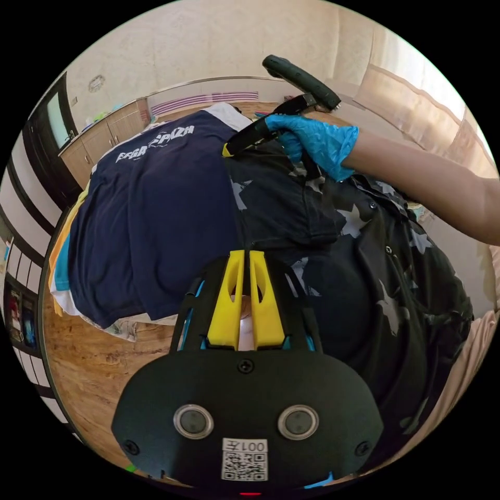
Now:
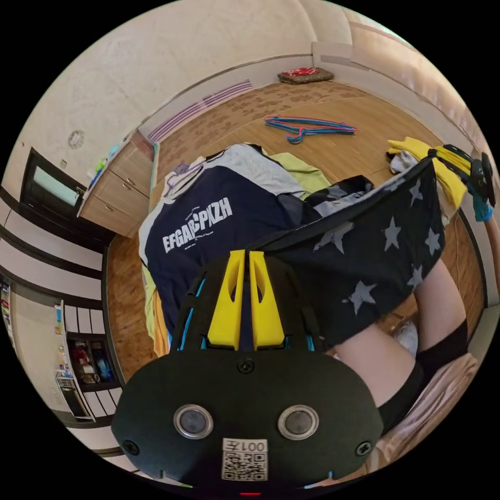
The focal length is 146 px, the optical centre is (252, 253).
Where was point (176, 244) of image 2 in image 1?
[129, 157]
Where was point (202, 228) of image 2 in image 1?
[160, 143]
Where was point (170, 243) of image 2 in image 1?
[124, 156]
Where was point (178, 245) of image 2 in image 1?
[130, 157]
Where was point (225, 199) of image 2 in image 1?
[192, 126]
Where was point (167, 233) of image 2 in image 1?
[127, 151]
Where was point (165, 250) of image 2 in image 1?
[116, 160]
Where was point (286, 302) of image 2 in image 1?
on the gripper
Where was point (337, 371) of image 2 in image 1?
on the gripper
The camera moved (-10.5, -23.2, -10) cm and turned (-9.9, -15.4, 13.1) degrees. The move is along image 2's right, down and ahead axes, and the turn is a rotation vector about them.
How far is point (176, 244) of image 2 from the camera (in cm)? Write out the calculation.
Match in image 1: (129, 157)
Lens distortion: too large to triangulate
Depth ≈ 43.9 cm
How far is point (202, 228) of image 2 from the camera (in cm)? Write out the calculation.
Match in image 1: (160, 143)
Lens distortion: too large to triangulate
Depth ≈ 40.8 cm
